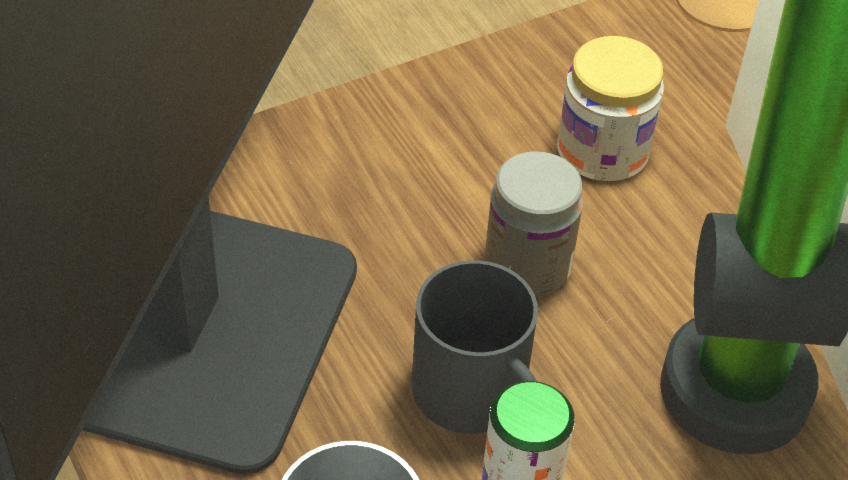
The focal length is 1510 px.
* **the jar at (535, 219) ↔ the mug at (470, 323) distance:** 3.6 inches
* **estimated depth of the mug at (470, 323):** 44.2 inches
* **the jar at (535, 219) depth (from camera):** 43.5 inches
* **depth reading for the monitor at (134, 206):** 35.3 inches
